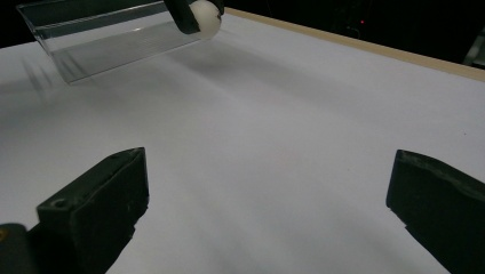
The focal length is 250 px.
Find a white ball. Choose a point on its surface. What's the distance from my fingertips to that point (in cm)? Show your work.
Where the fingertips would meet: at (261, 151), depth ≈ 11.2 cm
White ball: at (213, 19), depth ≈ 27.0 cm
Forward = object depth - fingertip depth = 27.0 - 11.2 = 15.8 cm
Right of the fingertips ≈ -4.0 cm
Down from the fingertips ≈ -13.4 cm
Distance = √(forward² + right² + down²) = √(15.8² + (-4.0)² + (-13.4)²) = 21.1 cm
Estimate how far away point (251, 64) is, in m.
0.361
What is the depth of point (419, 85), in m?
0.307
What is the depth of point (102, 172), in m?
0.068
